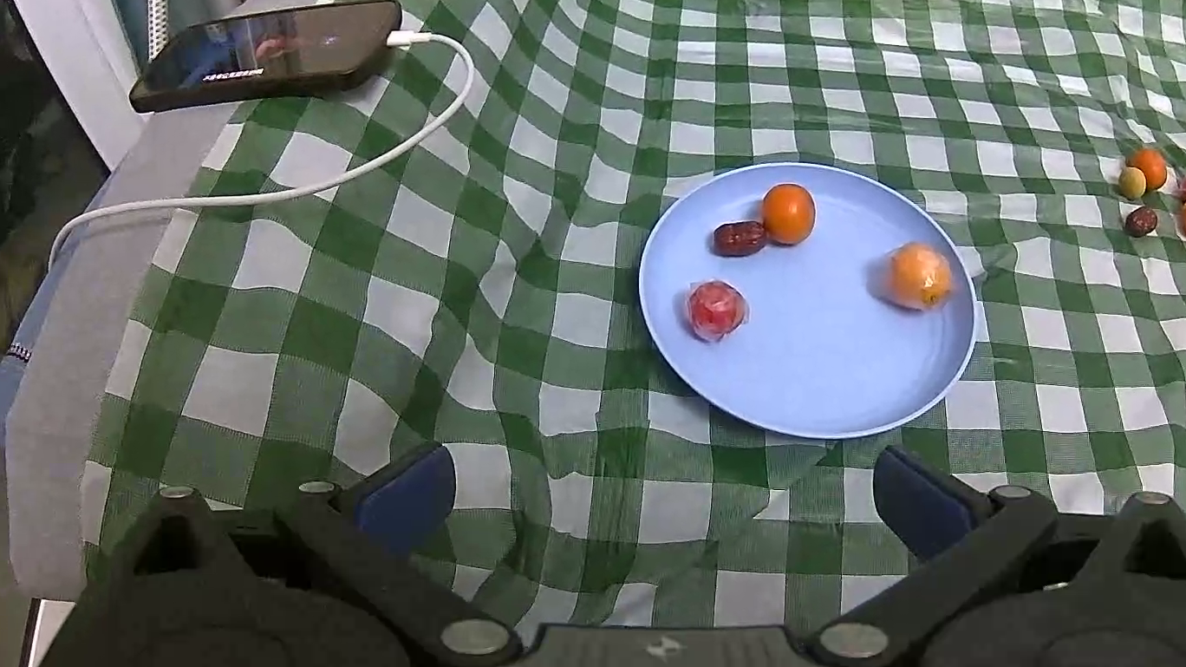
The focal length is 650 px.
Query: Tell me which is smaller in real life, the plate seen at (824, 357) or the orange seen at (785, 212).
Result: The orange.
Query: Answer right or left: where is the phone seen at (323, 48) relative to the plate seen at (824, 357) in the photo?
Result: Left.
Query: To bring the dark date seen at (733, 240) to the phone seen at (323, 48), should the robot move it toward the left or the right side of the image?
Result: Left.
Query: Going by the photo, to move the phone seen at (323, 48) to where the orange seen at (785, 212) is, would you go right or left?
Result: Right.
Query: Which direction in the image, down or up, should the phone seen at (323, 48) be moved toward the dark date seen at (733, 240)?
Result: Down.
